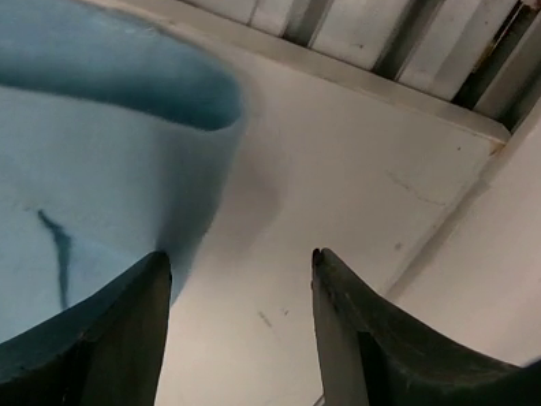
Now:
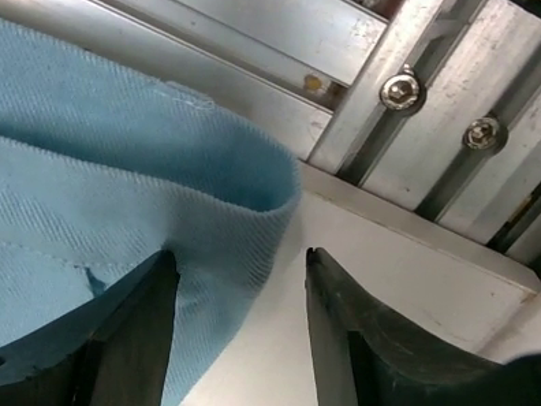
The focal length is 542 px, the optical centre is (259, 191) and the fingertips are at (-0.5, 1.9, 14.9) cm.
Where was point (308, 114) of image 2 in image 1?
out of view
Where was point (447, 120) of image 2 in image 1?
out of view
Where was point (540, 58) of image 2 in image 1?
out of view
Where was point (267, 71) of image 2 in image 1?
out of view
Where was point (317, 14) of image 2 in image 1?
out of view
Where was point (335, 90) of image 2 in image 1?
out of view
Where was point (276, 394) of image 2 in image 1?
[253, 283]
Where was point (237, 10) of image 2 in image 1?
out of view
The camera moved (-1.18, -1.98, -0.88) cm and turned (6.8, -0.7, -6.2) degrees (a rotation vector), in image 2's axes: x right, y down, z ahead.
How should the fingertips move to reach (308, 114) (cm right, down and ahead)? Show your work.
Same point in image 1: out of view, so can't triangulate
Depth ~ 16.2 cm
Right of the camera = (x - centre x) * depth / focal length = (308 - 259) * 16.2 / 542 = 1.5 cm
Down from the camera = (y - centre y) * depth / focal length = (114 - 191) * 16.2 / 542 = -2.3 cm
Offset = (right, down, depth) - fingertips = (1.5, -2.3, 16.2) - (-0.5, 1.9, 14.9) = (2.0, -4.2, 1.3) cm
Between the fingers? no
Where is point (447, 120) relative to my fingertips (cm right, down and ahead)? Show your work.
Same point in image 1: out of view, so can't triangulate
Depth ~ 16.2 cm
Right of the camera = (x - centre x) * depth / focal length = (447 - 259) * 16.2 / 542 = 5.6 cm
Down from the camera = (y - centre y) * depth / focal length = (120 - 191) * 16.2 / 542 = -2.1 cm
Offset = (right, down, depth) - fingertips = (5.6, -2.1, 16.2) - (-0.5, 1.9, 14.9) = (6.1, -4.0, 1.3) cm
Between the fingers? no
